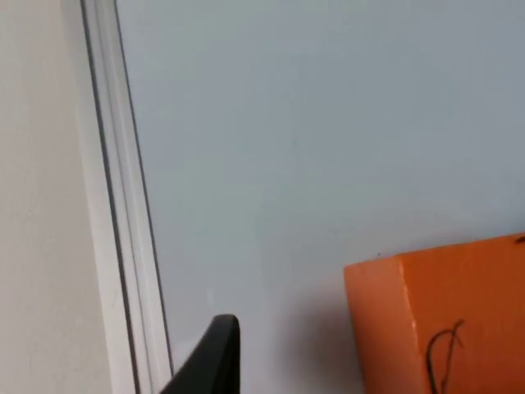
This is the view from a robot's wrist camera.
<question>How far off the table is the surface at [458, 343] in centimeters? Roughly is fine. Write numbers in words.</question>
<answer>six centimetres</answer>
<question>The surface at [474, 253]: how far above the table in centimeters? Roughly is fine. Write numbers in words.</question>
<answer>six centimetres</answer>
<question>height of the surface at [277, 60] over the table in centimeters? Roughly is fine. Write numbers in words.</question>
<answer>zero centimetres</answer>
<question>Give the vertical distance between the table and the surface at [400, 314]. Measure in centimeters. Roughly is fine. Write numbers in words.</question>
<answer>six centimetres</answer>
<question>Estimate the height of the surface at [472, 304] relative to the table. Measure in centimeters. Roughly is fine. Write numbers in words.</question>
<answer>six centimetres</answer>
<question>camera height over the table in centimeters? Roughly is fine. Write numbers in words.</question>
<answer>seventeen centimetres</answer>
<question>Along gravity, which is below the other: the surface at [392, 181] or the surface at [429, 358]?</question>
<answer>the surface at [392, 181]</answer>
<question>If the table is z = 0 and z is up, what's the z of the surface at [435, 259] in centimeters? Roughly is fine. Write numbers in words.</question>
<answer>six centimetres</answer>
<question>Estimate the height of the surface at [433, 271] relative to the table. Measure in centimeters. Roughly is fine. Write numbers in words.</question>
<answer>six centimetres</answer>
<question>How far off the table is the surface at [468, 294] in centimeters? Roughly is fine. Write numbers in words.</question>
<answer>six centimetres</answer>
